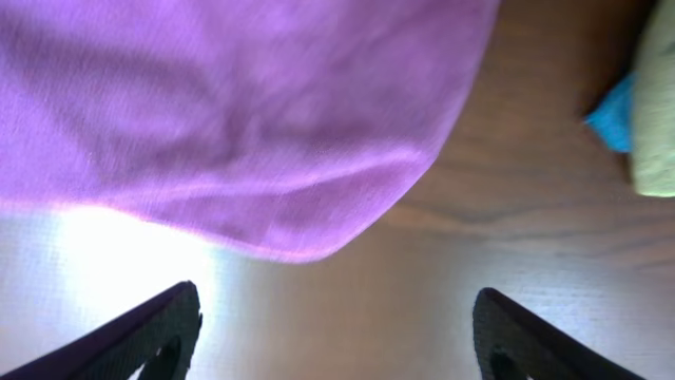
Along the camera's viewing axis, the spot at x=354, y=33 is 18cm out.
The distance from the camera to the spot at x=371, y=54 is 18cm.
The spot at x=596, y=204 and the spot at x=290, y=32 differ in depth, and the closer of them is the spot at x=290, y=32.
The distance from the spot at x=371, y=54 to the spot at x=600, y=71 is 14cm.
